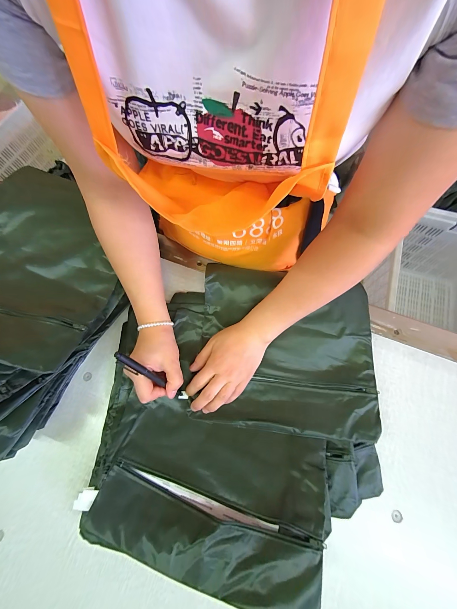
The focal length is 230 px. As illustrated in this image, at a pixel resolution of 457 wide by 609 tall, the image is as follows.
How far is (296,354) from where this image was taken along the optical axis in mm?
362

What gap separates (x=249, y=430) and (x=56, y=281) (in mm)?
370

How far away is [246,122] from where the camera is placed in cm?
17.4

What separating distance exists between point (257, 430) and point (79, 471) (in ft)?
0.870

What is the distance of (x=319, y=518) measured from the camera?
0.861ft

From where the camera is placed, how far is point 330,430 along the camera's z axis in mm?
315

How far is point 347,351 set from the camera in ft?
1.170

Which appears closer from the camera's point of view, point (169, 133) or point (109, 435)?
point (169, 133)

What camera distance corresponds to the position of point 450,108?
14.6cm

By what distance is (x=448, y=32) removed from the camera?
126 mm

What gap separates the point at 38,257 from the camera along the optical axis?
38.2cm

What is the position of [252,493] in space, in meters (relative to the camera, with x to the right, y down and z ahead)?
(0.030, 0.235, 0.288)

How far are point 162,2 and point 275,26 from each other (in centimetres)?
6.4

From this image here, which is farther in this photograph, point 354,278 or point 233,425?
point 233,425

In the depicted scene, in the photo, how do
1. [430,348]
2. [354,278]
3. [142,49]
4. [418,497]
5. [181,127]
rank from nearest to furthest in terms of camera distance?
[142,49], [181,127], [354,278], [418,497], [430,348]

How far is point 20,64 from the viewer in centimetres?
17.4

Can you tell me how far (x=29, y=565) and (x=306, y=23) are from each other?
0.603 metres

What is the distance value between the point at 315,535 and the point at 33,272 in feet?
1.697

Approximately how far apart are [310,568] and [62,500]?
32.8cm

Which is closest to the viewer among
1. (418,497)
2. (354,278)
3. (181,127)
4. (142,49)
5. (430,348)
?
(142,49)

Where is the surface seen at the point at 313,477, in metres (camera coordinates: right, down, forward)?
(0.105, 0.214, 0.287)

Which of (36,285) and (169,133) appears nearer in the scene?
(169,133)

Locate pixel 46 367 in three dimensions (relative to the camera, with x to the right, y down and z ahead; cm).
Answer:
(-21.8, 7.5, 27.9)
